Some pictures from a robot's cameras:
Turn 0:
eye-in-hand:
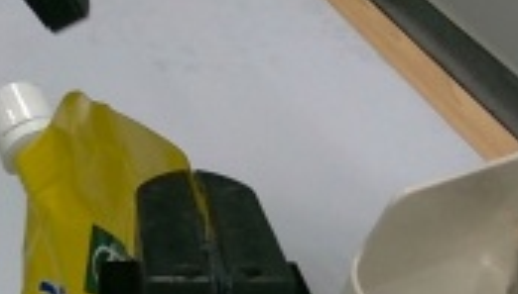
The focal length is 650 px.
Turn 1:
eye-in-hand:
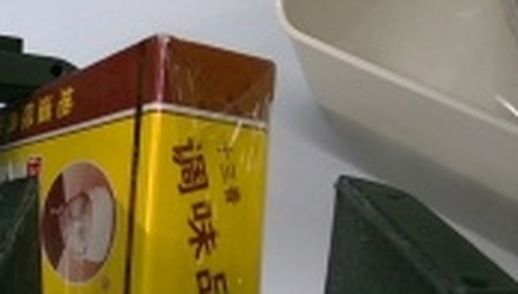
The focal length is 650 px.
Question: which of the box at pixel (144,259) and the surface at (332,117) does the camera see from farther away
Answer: the surface at (332,117)

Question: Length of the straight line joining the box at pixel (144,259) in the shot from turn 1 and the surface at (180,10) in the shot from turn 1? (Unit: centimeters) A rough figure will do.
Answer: 27 centimeters

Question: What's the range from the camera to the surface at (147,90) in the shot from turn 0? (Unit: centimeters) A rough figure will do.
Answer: 45 centimeters

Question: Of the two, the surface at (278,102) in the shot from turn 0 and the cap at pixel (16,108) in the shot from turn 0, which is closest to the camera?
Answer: the cap at pixel (16,108) in the shot from turn 0

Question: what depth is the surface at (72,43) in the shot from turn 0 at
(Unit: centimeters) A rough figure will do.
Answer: 46 centimeters

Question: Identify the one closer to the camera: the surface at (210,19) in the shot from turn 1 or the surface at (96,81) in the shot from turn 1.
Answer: the surface at (96,81) in the shot from turn 1

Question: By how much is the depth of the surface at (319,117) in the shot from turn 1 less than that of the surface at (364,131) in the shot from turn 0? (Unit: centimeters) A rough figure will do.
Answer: 20 centimeters

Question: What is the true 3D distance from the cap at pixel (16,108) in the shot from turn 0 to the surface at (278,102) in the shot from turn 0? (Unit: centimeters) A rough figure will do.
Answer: 31 centimeters

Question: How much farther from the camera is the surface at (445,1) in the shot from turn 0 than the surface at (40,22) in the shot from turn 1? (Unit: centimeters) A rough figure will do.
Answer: 132 centimeters

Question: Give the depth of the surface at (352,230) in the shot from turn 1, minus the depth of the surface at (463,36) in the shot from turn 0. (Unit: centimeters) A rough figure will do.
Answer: -158 centimeters

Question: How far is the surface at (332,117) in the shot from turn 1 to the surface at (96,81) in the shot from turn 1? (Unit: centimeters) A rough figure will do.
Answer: 18 centimeters

